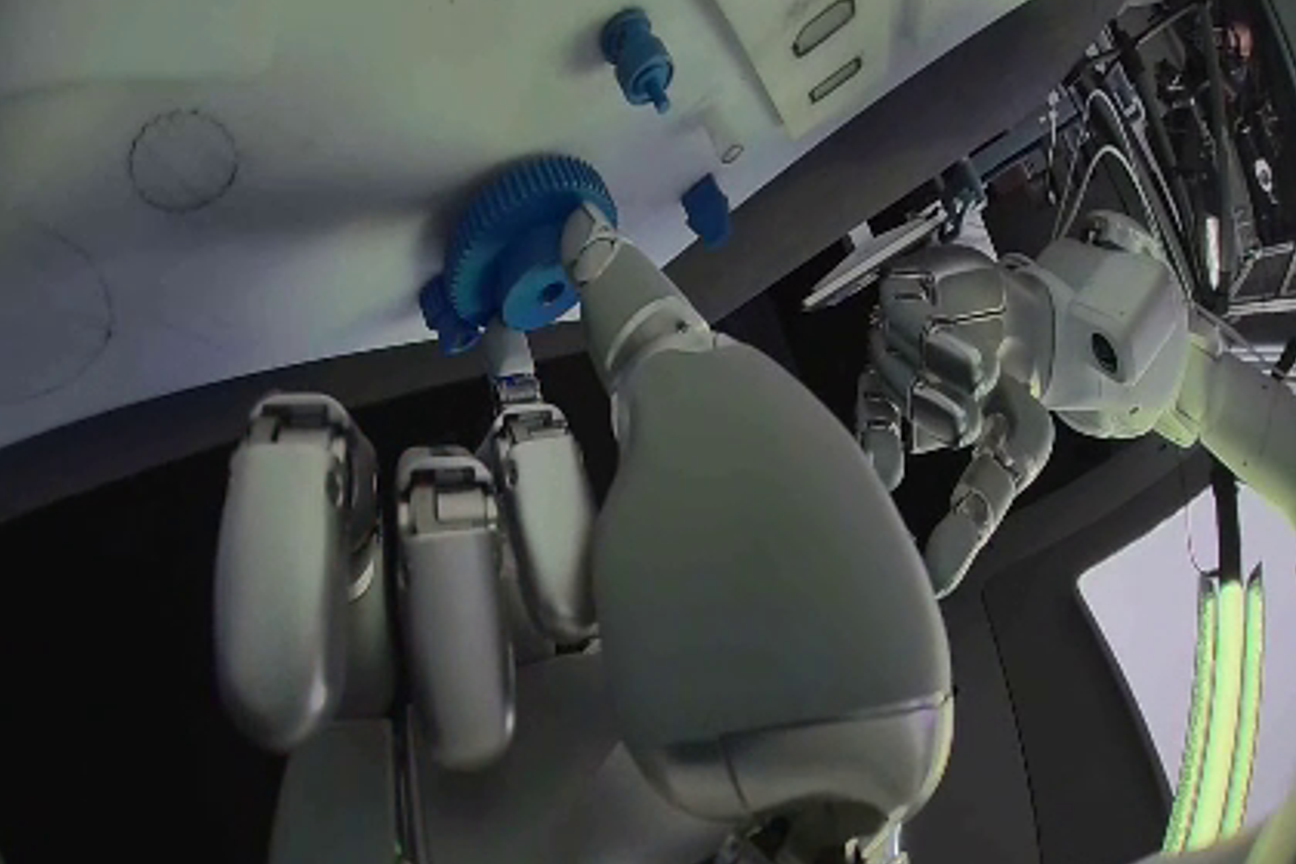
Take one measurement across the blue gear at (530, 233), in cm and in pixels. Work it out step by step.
Physical size ~ 5.6 cm
Opposite edges: (483, 328), (568, 159)
Apparent size = sqrt((568 - 483)**2 + (328 - 159)**2) = 189 px
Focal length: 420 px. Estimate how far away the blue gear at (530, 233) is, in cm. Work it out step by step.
Distance from the camera = focal length * physical size / apparent size = 420 * 5.6 / 189 = 12.4 cm
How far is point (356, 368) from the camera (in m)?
0.184
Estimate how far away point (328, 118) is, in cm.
6.6
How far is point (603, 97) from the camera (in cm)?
10.6
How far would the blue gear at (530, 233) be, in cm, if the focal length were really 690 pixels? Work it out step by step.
Distance from the camera = focal length * physical size / apparent size = 690 * 5.6 / 189 = 20.4 cm
